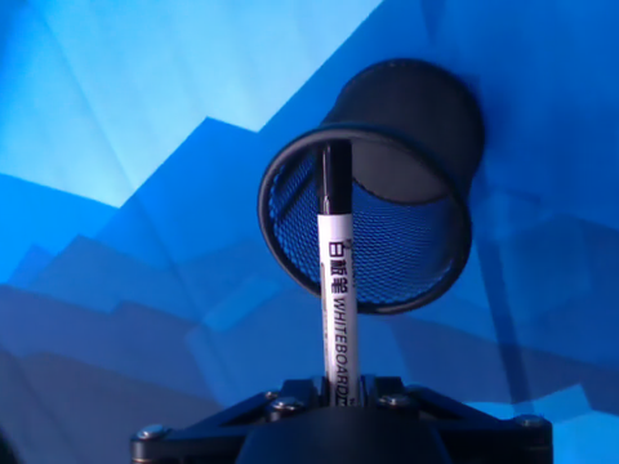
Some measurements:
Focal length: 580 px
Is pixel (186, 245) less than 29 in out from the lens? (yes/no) Yes
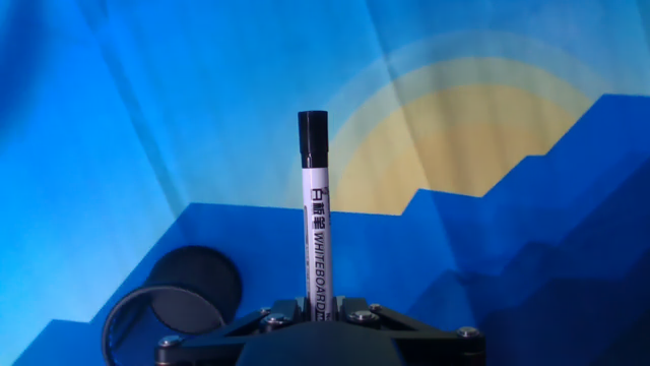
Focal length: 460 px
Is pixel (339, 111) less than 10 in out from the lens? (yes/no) No
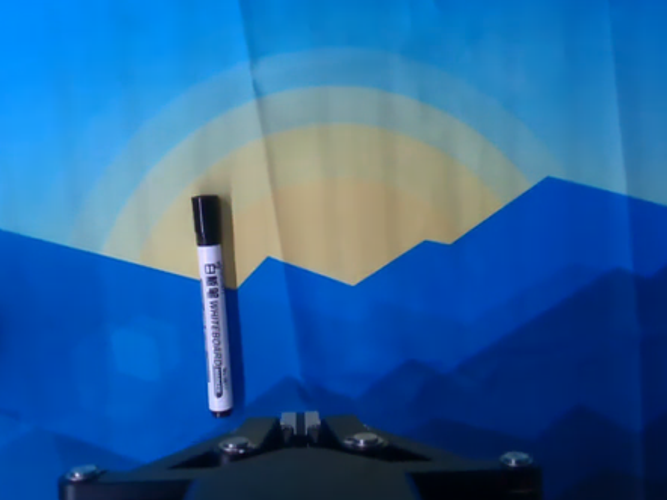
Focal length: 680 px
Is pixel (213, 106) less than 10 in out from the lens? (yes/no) No
